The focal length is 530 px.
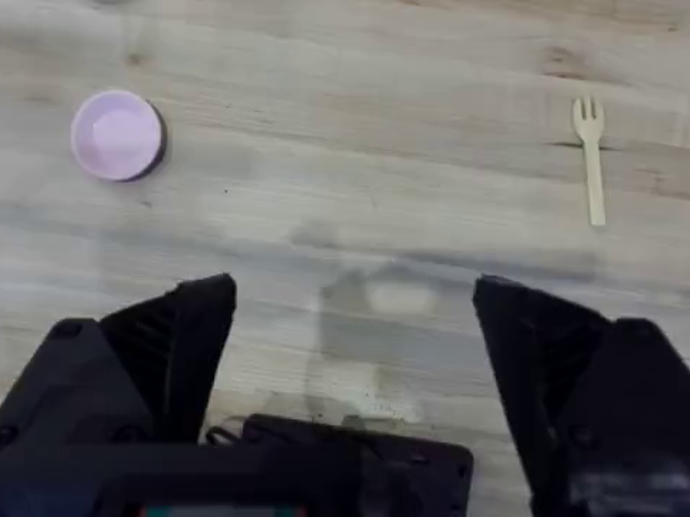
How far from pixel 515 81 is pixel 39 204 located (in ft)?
1.442

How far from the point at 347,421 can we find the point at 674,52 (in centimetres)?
43.7

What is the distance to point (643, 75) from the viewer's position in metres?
0.458

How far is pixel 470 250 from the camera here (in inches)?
18.23

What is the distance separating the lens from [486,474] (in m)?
0.465

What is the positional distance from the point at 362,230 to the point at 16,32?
36.2 centimetres

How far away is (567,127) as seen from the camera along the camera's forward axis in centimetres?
46.0

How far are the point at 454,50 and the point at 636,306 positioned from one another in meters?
0.277

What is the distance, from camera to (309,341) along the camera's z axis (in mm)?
468

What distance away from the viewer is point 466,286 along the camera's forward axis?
463mm

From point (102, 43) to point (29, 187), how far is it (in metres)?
0.146

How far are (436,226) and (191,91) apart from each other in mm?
250

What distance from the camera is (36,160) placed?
0.476m

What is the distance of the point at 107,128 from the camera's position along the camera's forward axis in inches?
18.43

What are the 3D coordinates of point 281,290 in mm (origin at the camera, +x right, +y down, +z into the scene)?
(-57, 29, 469)

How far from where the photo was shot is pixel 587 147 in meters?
0.457

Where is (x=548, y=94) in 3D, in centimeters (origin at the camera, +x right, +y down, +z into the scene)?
(18.0, -14.6, 46.0)

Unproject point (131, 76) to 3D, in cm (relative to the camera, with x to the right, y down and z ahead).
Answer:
(-19.2, -16.4, 47.3)
